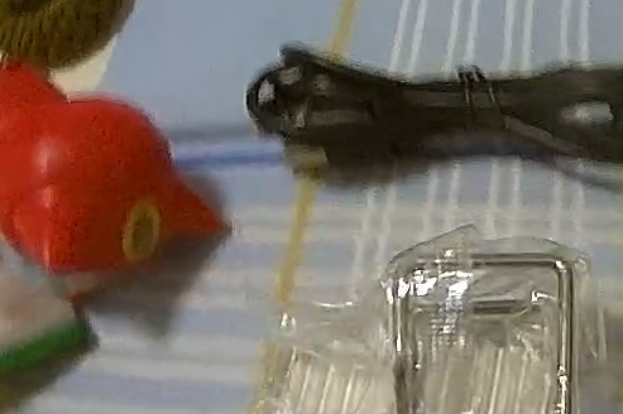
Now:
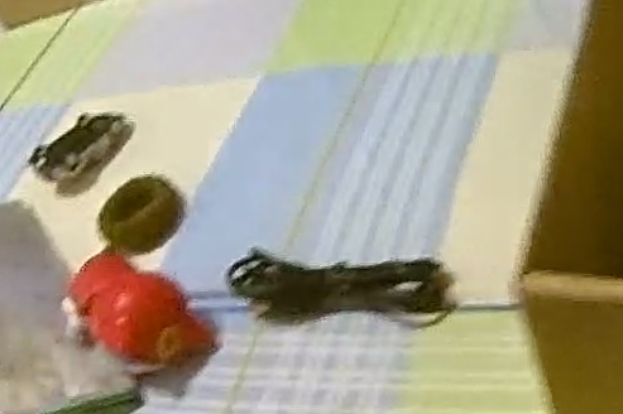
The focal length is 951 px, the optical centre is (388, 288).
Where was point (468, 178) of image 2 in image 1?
out of view
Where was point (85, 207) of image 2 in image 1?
out of view
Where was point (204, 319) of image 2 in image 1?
[198, 181]
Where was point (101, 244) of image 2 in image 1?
out of view
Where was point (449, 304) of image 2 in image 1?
out of view
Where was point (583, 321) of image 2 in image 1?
out of view
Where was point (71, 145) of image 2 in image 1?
out of view
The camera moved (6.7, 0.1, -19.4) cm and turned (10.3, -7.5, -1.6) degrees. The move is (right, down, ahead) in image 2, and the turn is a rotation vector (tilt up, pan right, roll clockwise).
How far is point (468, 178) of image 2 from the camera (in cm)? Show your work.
Match in image 1: out of view, so can't triangulate
Estimated depth ≈ 44.3 cm
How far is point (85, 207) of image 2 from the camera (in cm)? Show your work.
Match in image 1: out of view, so can't triangulate
Estimated depth ≈ 51.7 cm
